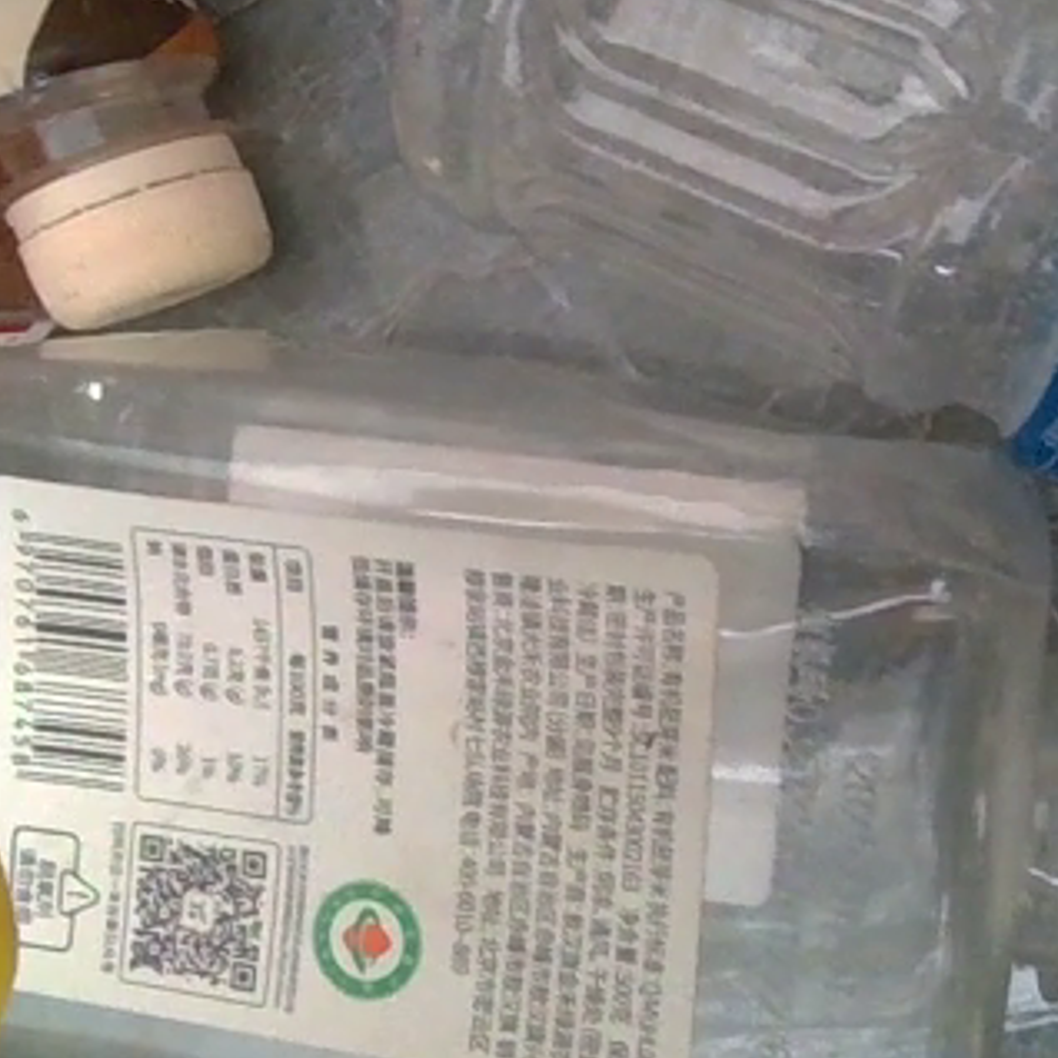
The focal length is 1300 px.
(1) Suppose a sheet of paper hides the photo's left half. Would most of the white label near column 347, row 786 be hidden?
Solution: yes
(2) To push the white label near column 347, row 786 away from the cream cap near column 141, row 231, which side of the white label near column 347, row 786 does my hand go on, left or right, from the camera's view?
Solution: left
(3) If y increases upward from the bottom of the image, is the y of the white label near column 347, row 786 minus the y of the cream cap near column 141, row 231 negative or positive?
Solution: negative
(4) Which would you need a smaller bag to carry, the cream cap near column 141, row 231 or the white label near column 347, row 786?
Solution: the cream cap
